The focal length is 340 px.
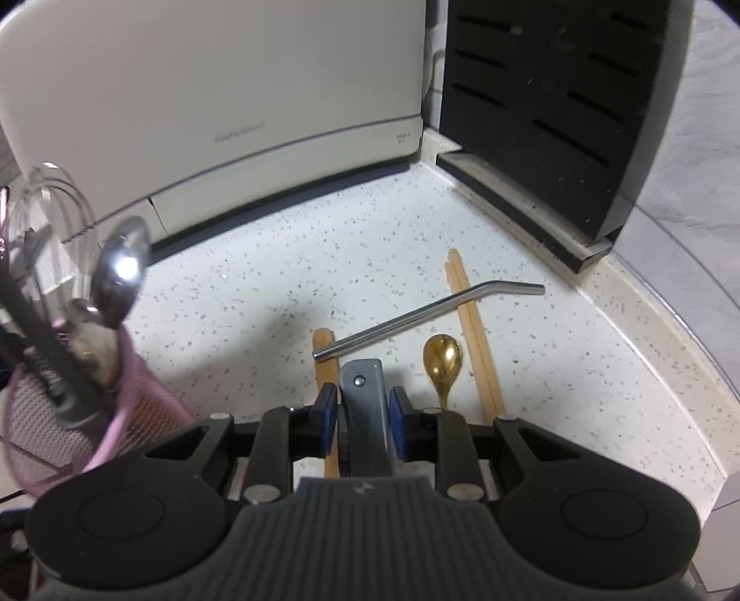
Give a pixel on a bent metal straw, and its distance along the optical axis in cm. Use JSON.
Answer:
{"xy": [416, 316], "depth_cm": 23.5}

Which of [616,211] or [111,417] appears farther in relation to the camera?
[616,211]

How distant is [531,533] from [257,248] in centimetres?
28.8

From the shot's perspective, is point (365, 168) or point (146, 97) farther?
point (365, 168)

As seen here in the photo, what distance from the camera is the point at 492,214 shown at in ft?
1.009

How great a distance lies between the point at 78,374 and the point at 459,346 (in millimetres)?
204

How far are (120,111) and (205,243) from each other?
0.494ft

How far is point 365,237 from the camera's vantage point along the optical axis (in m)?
0.293

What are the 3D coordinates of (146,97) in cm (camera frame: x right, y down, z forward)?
(-16.1, -15.7, 18.1)

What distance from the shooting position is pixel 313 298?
0.825 ft

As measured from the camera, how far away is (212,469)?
0.065 meters

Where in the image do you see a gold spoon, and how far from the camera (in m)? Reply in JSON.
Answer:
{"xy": [442, 358], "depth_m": 0.204}

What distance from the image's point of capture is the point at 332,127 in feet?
0.946

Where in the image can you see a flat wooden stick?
[327, 374]

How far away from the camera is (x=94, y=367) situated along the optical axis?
0.310ft

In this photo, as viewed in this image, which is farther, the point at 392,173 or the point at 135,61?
the point at 392,173

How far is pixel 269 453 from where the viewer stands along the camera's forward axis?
7.0 centimetres

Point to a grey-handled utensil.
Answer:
(363, 397)

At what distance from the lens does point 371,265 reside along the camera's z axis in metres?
0.272

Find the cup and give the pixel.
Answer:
(55,416)

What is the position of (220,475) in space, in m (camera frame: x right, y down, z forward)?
(-0.033, 0.038, 0.069)

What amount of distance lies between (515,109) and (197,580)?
10.31 inches
